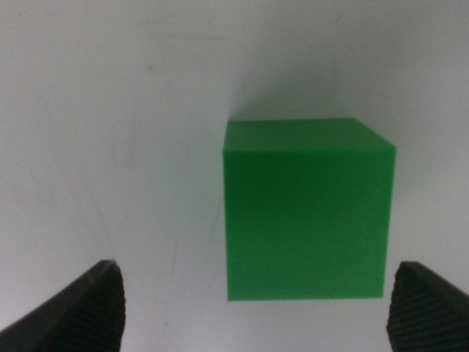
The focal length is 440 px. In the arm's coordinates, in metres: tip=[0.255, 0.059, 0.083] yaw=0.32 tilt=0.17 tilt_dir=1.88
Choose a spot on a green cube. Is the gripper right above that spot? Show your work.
Green cube: pixel (306, 209)
Going straight down, the gripper lands at: (251, 270)
Offset right in the image ~ 0.016 m
Offset up in the image ~ 0.020 m
Image right, in the arm's axes = (cos(yaw), sin(yaw)) = (cos(0.32), sin(0.32)) = (0.949, 0.315)
Image up, in the arm's axes = (-sin(yaw), cos(yaw)) = (-0.315, 0.949)
Move = offset right * image right + offset up * image up = 0.016 * (0.949, 0.315) + 0.020 * (-0.315, 0.949) = (0.009, 0.024) m
Goal = tip + move = (0.255, 0.059) + (0.009, 0.024) = (0.264, 0.083) m
Length of the move = sqrt(0.009**2 + 0.024**2) = 0.026 m
Lined up (within 0.02 m)? 0.026 >= 0.02, so no
